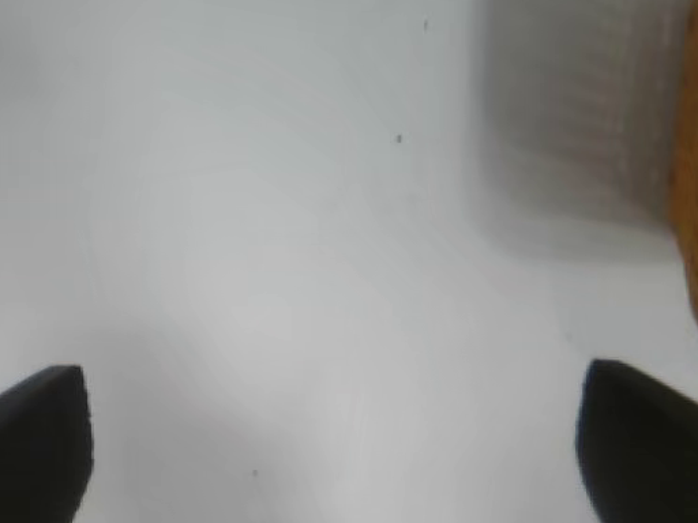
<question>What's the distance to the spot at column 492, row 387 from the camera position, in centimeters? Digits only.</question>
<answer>35.9</answer>
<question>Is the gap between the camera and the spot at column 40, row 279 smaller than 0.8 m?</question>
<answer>yes</answer>
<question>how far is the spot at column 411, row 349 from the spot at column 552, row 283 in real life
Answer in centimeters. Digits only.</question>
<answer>7.7</answer>
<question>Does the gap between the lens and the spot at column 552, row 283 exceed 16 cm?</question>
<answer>yes</answer>
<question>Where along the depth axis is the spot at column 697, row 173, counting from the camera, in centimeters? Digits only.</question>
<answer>29.5</answer>
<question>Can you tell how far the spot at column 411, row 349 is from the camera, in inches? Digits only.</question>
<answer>13.8</answer>
